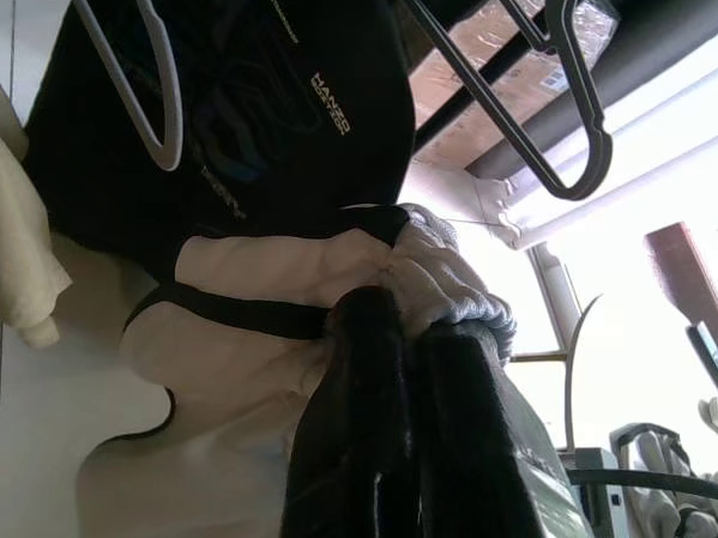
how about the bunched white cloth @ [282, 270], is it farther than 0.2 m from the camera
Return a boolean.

False

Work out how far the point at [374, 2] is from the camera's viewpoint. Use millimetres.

298 mm.

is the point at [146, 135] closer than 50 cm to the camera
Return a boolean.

True

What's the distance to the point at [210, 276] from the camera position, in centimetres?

14.1 cm.

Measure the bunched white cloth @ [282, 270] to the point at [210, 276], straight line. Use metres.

0.028 m.

